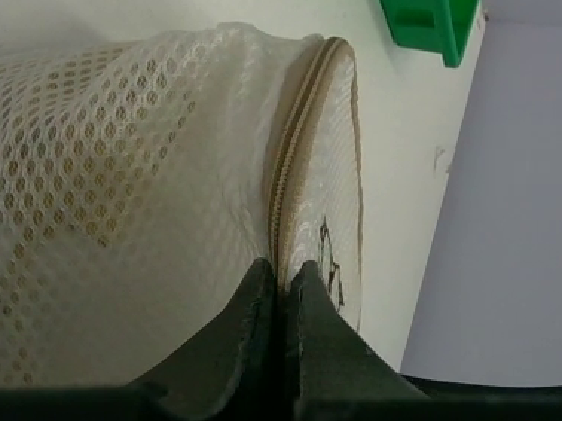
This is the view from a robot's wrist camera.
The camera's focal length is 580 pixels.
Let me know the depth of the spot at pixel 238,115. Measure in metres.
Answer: Close to 0.150 m.
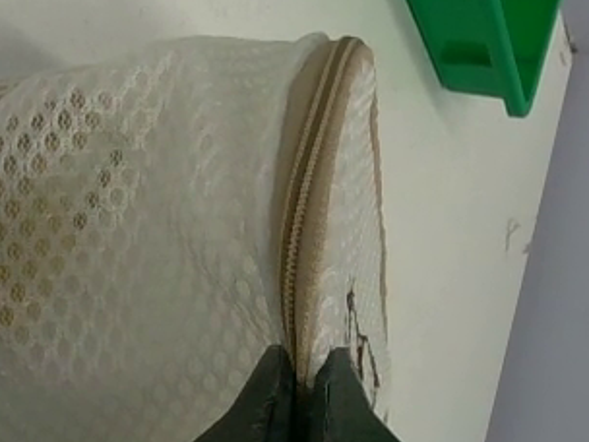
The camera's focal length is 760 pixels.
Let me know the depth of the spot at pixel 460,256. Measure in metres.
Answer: Close to 0.624 m.
